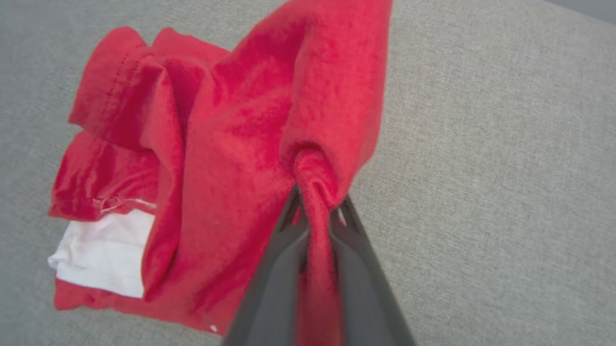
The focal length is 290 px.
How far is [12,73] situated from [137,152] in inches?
7.12

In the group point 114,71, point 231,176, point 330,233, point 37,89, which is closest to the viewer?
point 330,233

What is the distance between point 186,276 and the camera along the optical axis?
13.7 centimetres

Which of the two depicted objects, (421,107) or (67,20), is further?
(67,20)

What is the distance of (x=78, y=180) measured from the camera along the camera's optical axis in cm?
16.2

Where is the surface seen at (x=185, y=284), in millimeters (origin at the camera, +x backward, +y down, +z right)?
(-137, 53, -58)

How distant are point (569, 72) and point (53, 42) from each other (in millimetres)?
440

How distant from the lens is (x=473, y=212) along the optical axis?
0.190m

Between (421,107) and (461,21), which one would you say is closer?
(421,107)

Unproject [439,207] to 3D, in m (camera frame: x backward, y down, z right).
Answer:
(-0.190, 0.023, 0.086)

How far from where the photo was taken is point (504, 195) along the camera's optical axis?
19.3 centimetres

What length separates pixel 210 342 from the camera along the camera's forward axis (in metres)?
0.174

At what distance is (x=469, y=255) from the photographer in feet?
0.597

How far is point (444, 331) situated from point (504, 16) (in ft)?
0.883

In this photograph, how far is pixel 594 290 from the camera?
17.7cm

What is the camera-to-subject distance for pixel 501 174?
19.8 centimetres

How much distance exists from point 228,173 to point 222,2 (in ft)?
0.670

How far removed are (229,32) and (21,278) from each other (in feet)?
0.772

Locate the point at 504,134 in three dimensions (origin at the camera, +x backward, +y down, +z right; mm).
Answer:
(-207, -28, 144)

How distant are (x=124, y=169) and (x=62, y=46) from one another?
164mm

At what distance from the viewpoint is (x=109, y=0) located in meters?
0.247

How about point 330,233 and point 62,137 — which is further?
point 62,137

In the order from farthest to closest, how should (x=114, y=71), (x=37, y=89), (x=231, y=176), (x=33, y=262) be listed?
1. (x=37, y=89)
2. (x=33, y=262)
3. (x=114, y=71)
4. (x=231, y=176)
